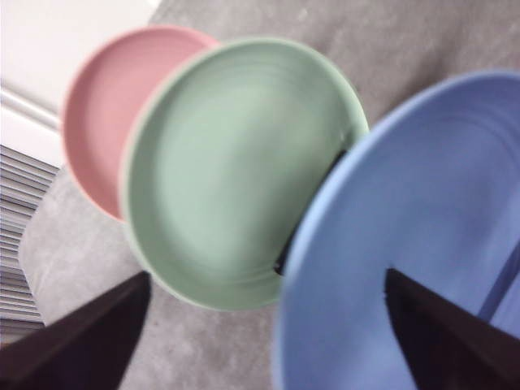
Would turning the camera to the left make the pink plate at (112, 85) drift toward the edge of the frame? no
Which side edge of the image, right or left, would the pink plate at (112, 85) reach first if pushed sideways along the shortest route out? left
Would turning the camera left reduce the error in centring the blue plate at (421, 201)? no
